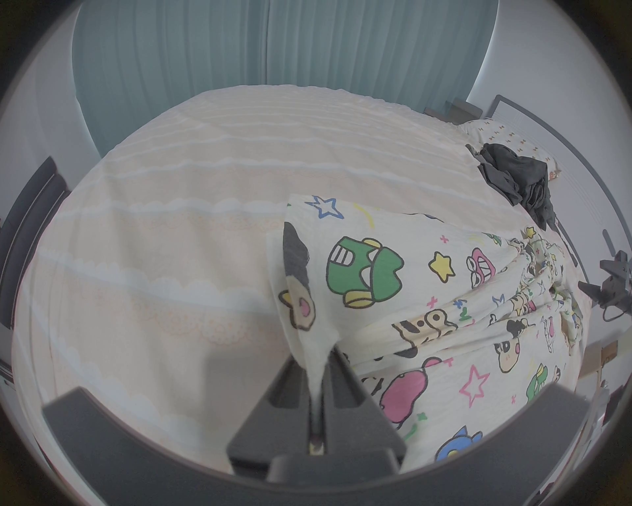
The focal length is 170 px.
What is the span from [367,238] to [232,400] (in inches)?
4.71

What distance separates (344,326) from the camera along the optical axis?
0.083 meters

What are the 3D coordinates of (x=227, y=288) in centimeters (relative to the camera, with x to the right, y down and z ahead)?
(-5.2, 2.1, 9.4)

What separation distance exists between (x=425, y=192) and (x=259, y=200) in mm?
191

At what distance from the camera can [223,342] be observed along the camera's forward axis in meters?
0.077

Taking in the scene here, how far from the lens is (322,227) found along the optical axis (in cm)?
11.0

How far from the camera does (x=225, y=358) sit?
7.3 centimetres

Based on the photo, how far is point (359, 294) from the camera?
90 millimetres

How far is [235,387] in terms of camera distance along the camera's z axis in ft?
0.215

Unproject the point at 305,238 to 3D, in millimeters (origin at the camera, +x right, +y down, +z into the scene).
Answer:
(-5, -9, 105)

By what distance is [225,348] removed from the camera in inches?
2.99

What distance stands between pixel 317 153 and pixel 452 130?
0.996m

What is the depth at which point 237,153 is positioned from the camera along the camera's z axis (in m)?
0.184

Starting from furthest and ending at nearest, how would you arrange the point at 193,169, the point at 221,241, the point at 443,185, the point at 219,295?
the point at 443,185
the point at 193,169
the point at 221,241
the point at 219,295

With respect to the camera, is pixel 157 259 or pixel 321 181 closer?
pixel 157 259

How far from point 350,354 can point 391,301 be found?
0.120ft

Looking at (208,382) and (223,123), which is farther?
(223,123)

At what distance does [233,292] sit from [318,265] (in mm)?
53

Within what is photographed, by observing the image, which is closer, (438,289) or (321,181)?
(438,289)

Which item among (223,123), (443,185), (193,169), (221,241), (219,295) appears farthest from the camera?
(223,123)

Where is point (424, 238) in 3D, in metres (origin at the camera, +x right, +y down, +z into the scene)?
(0.080, -0.010, 0.110)

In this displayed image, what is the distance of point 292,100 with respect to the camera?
0.411 metres

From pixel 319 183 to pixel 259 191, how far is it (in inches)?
2.26
